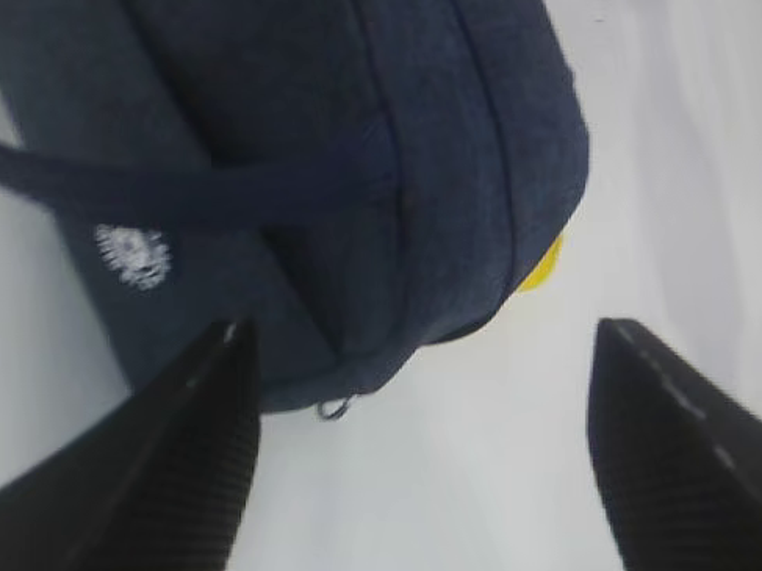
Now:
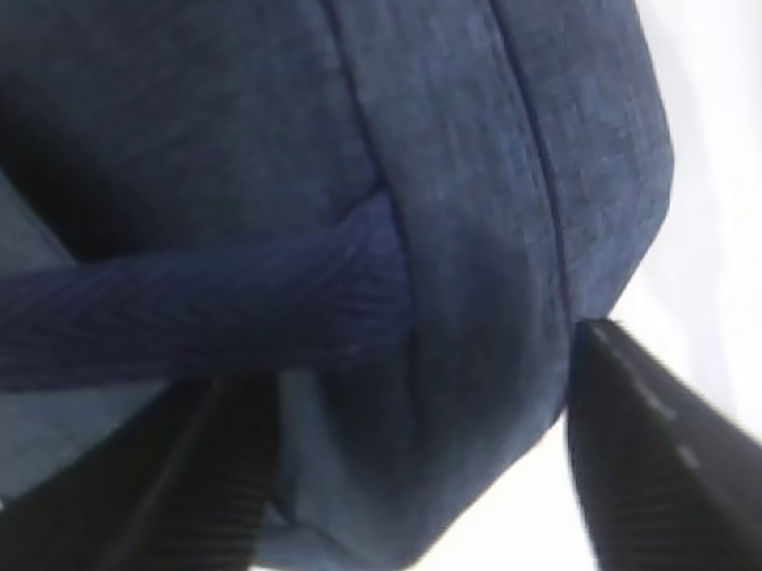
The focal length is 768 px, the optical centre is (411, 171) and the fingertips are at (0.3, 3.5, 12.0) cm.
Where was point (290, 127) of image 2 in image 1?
[338, 84]
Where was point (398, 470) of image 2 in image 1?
[390, 260]
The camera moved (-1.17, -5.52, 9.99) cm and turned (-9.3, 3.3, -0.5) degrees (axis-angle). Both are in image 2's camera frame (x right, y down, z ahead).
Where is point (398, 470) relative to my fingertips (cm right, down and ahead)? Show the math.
In image 1: (390, 260)
Lens distortion: small
Without the rotation = (390, 260) rotated by (9.3, -3.3, 0.5) degrees = (346, 135)
Parallax in y = 135 - 470 = -335 px
Pixels from centre = 135 - 171 = -36 px
Depth = (focal length · move down - pixels from centre · move ahead) / parallax = (768 · (-5.52) - (-36) · 9.99) / (-335) = (-4239.36 - (-359.64)) / (-335) = -3879.72 / (-335) = 11.6 cm
Right of the camera = (x - centre x) · depth / focal length = (398 - 411) · 11.6 / 768 = -0.2 cm
Down from the camera = (y - centre y) · depth / focal length = (470 - 171) · 11.6 / 768 = 4.5 cm
Offset = (right, down, depth) - fingertips = (-0.2, 4.5, 11.6) - (0.3, 3.5, 12.0) = (-0.5, 1.0, -0.4) cm
Between the fingers? yes
